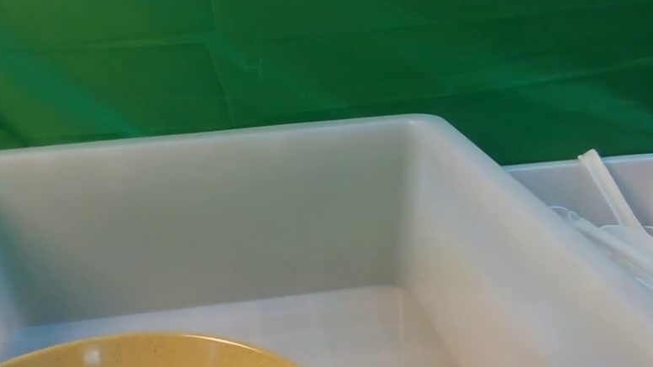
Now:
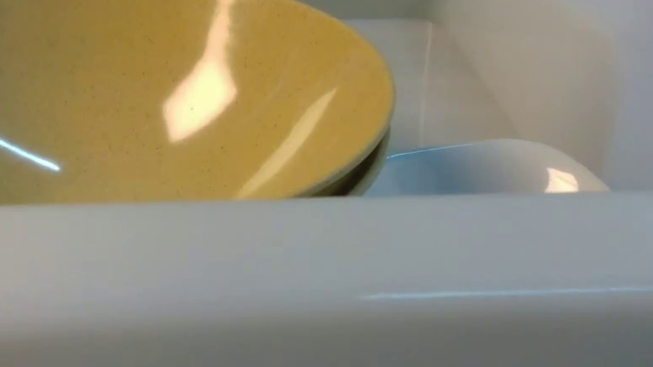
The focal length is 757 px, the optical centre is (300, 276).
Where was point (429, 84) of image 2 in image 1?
[403, 364]
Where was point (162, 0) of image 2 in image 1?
[160, 352]
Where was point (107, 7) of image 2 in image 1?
[114, 365]
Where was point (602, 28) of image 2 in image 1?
[541, 342]
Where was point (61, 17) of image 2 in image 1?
out of view
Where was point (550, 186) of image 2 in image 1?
out of view
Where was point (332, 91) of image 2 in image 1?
out of view
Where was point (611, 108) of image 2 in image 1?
out of view
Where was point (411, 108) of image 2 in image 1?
out of view
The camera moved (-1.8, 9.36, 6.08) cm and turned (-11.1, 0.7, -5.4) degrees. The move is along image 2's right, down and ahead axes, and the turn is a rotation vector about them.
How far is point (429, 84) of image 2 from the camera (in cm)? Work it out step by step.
In image 1: (403, 364)
Lens distortion: small
Corrected for the turn = (403, 364) rotated by (11.1, -0.7, 5.4) degrees = (391, 226)
Disparity in y = 226 - 84 = 142 px
Pixels from centre = 226 - 276 = -50 px
Depth = (focal length * move down - pixels from centre * move ahead) / disparity = (757 * 9.36 - (-50) * 6.08) / 142 = (7085.52 - (-304)) / 142 = 7389.52 / 142 = 52.0 cm
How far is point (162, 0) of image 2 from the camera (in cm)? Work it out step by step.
In image 1: (160, 352)
Lens distortion: small
Corrected for the turn = (160, 352) rotated by (11.1, -0.7, 5.4) degrees = (151, 191)
Disparity in y = 191 - 0 = 191 px
Pixels from centre = 191 - 276 = -85 px
Depth = (focal length * move down - pixels from centre * move ahead) / disparity = (757 * 9.36 - (-85) * 6.08) / 191 = (7085.52 - (-516.8)) / 191 = 7602.32 / 191 = 39.8 cm
